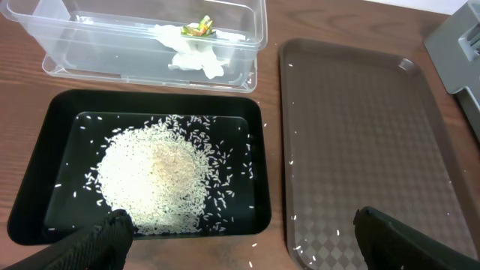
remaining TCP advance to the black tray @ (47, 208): 14 cm
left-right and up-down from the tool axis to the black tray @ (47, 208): left: 23 cm, down: 13 cm
